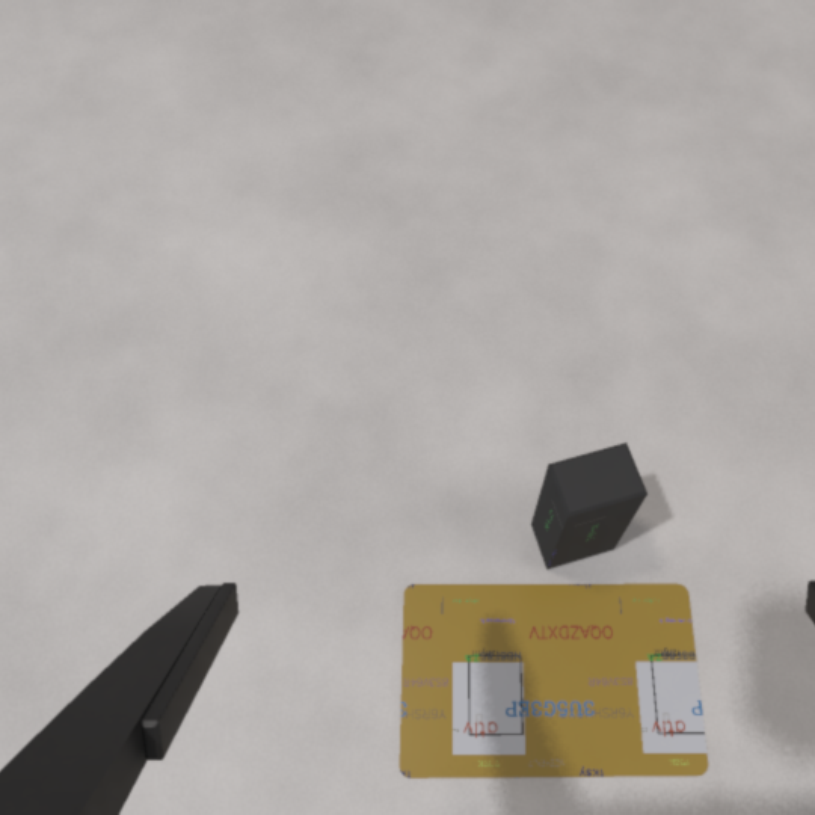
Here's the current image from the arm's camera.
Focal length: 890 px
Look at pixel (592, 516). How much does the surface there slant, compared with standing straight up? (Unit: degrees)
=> roughly 1 degree
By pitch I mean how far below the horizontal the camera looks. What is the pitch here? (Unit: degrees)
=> roughly 64 degrees
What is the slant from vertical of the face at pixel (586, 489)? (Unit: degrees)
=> roughly 90 degrees
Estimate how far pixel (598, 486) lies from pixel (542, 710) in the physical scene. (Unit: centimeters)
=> roughly 7cm
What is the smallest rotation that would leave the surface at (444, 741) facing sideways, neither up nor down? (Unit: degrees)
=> roughly 90 degrees
